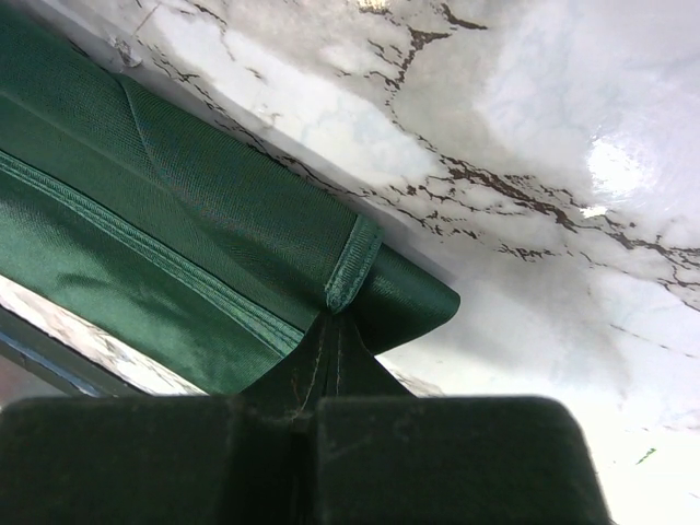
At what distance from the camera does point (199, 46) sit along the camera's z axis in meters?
0.101

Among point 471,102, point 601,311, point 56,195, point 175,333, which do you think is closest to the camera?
point 471,102

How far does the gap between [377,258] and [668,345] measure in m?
0.078

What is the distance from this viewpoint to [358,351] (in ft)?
0.343

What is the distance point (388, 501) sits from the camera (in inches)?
1.16

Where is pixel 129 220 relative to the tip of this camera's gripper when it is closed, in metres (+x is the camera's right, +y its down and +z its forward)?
(-0.077, -0.036, 0.010)

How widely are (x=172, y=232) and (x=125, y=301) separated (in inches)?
2.78

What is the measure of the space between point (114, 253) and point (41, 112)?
0.068 m

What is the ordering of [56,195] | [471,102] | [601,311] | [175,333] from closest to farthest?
[471,102], [601,311], [56,195], [175,333]

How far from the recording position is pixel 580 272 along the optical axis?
104 mm

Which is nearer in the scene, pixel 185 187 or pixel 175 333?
pixel 185 187

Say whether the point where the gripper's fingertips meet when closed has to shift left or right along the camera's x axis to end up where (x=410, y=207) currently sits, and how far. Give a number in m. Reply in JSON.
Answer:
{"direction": "right", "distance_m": 0.021}

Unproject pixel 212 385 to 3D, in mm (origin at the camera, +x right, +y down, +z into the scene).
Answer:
(-74, 64, 227)

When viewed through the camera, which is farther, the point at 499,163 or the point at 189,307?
the point at 189,307

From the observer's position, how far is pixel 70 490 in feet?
0.098

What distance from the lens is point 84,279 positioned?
0.201 m

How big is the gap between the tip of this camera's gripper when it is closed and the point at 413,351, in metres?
0.030

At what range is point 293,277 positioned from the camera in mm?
121

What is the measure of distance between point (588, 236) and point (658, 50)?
1.56 inches

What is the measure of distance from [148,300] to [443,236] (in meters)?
0.142

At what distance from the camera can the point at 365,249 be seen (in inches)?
4.44

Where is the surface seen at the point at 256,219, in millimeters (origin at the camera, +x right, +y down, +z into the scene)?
(-26, -12, 115)

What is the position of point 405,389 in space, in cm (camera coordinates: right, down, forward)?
(1.0, 2.4, 8.2)

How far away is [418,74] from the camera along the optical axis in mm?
87

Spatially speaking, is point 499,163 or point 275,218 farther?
point 275,218

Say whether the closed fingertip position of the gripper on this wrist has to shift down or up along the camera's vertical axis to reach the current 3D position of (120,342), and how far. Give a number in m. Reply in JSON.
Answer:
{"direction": "down", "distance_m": 0.029}

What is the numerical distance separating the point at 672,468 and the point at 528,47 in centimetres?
14.8
